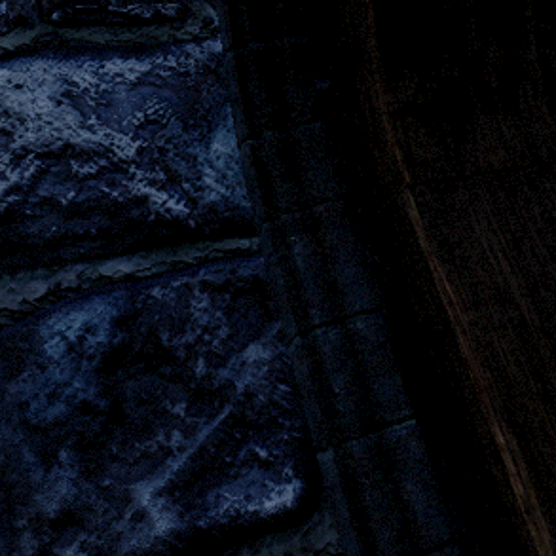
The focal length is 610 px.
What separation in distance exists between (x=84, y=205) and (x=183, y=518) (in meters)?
0.71

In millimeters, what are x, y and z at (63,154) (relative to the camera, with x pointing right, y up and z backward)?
(-497, 302, -1498)

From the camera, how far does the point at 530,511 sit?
84cm

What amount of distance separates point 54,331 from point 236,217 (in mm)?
469

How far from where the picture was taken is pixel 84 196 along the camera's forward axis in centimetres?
147

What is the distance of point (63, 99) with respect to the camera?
155 cm

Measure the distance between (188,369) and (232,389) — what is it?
10cm

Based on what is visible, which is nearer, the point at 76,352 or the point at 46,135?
the point at 76,352

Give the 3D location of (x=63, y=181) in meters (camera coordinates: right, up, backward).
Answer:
(-0.49, 0.23, -1.47)

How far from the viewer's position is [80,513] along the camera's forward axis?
1.24 meters

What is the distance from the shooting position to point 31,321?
136cm

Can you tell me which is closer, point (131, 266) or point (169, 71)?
point (131, 266)

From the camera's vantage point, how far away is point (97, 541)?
1.23 m

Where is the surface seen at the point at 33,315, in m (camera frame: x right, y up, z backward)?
(-0.50, -0.07, -1.36)

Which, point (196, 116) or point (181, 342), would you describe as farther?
point (196, 116)

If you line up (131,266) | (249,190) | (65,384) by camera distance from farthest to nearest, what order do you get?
1. (131,266)
2. (65,384)
3. (249,190)

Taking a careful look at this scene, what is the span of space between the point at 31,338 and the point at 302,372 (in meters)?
0.63

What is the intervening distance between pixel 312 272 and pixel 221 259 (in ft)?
1.48

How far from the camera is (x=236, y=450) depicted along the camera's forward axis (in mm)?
1319

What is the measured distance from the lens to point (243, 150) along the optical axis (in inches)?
45.2

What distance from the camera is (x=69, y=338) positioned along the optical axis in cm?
135

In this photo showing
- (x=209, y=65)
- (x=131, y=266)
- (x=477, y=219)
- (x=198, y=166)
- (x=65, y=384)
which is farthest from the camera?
(x=209, y=65)

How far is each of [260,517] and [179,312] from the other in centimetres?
46
